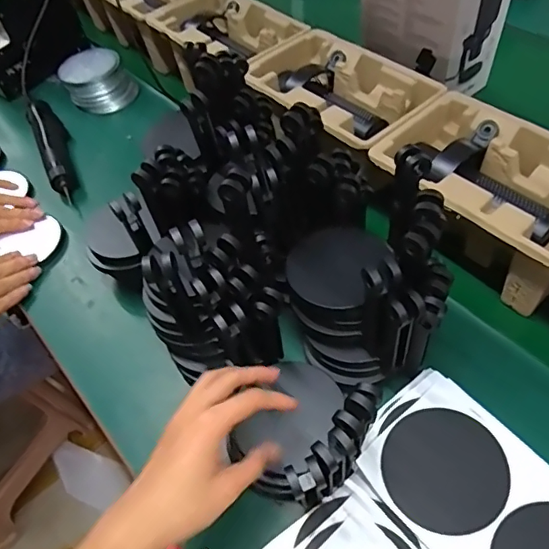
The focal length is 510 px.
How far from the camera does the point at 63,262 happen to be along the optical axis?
62.8 centimetres

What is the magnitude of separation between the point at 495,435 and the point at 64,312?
464 mm

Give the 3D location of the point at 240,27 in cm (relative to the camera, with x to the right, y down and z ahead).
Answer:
(-5.1, -37.2, 76.5)

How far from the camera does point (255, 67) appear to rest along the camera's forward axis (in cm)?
66.3

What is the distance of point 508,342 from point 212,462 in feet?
0.95

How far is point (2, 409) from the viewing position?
49.79 inches

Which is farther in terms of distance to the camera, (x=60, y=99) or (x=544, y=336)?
(x=60, y=99)

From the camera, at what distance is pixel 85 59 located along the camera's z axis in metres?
0.80

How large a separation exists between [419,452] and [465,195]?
240 millimetres

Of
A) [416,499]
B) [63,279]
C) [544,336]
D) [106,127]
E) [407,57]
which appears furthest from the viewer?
[106,127]

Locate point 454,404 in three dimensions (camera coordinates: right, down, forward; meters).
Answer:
(0.153, 0.110, 0.431)

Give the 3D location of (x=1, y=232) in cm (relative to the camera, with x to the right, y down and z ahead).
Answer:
(-35.1, -5.4, 65.6)

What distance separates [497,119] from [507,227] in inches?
6.05

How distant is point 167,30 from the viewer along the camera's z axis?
0.75m

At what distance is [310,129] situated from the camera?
48.9 cm

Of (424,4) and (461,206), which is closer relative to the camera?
(461,206)

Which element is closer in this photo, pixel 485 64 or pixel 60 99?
pixel 485 64

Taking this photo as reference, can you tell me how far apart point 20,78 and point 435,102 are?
2.166ft

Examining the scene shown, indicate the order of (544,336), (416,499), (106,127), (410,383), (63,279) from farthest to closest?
(106,127) > (63,279) > (544,336) > (410,383) > (416,499)

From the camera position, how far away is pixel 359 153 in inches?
21.61

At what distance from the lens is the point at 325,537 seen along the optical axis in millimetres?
385

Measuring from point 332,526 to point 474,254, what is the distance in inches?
12.94

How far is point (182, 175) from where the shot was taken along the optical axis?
51.3 cm
